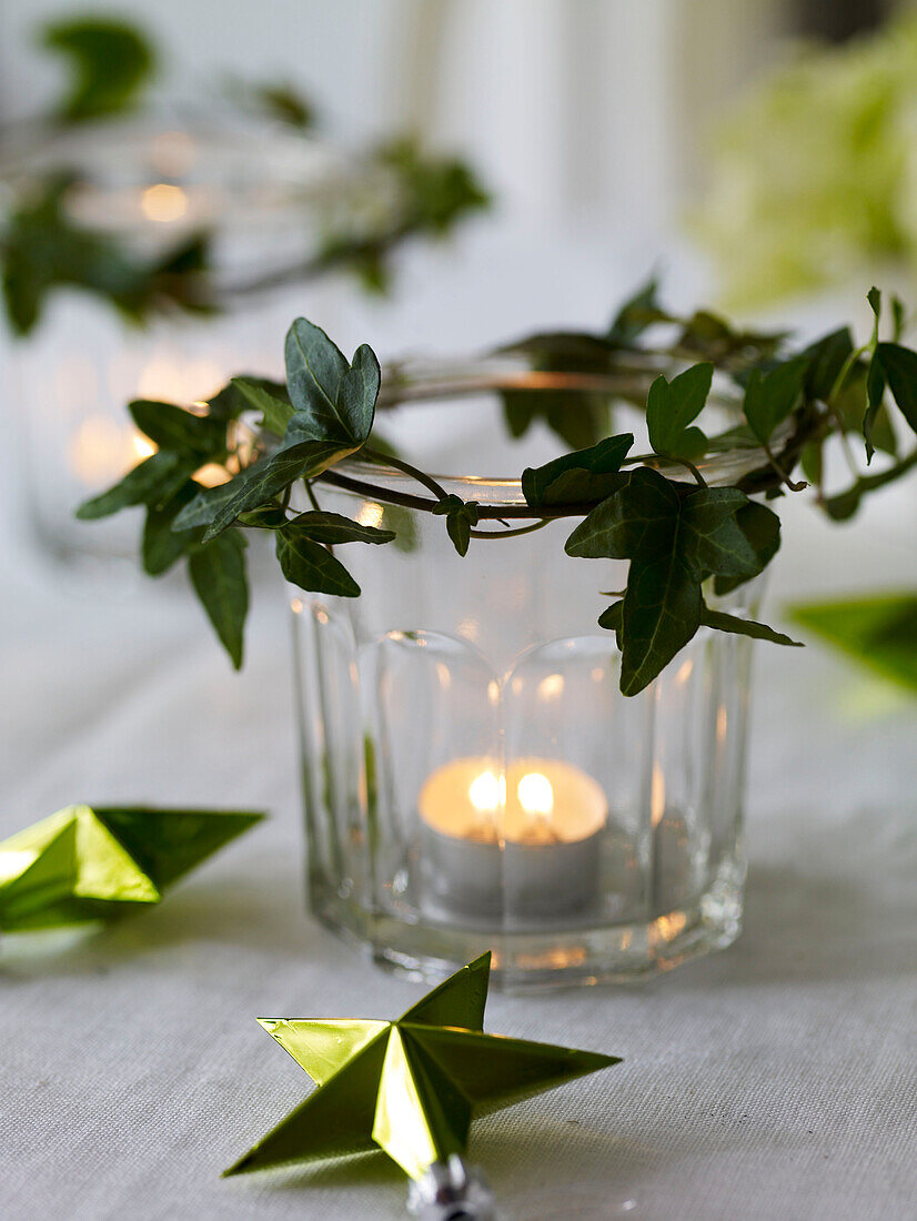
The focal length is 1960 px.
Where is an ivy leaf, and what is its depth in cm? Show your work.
Position in the image: (668, 561)
Edge pixels: (622, 690), (705, 487)
Span in the image = √((705 - 622)² + (690 - 487)²) = 219 px
Physical span ≈ 4.0 cm
Distance = focal length × physical span / span in the image = 1960 × 4.0 / 219 = 35.8 cm
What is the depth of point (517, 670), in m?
0.40
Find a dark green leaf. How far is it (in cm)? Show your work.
Position in the image: (272, 475)
Edge pixels: (185, 520), (334, 441)
Span in the image = √((334 - 185)² + (520 - 441)²) = 169 px
Physical span ≈ 3.1 cm
Distance = focal length × physical span / span in the image = 1960 × 3.1 / 169 = 36.0 cm
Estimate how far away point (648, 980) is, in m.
0.41
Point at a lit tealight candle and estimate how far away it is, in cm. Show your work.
Position in the image: (511, 841)
Edge pixels: (423, 846), (598, 834)
Span in the image = √((598 - 423)² + (846 - 834)²) = 175 px
Physical span ≈ 3.7 cm
Distance = focal length × physical span / span in the image = 1960 × 3.7 / 175 = 41.4 cm
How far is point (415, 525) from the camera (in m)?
0.38
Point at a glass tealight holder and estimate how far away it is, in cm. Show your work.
Position in the image: (511, 733)
Edge pixels: (383, 386), (603, 977)
Span in the image = √((603 - 383)² + (977 - 386)²) = 631 px
Physical span ≈ 13.3 cm
Distance = focal length × physical span / span in the image = 1960 × 13.3 / 631 = 41.3 cm
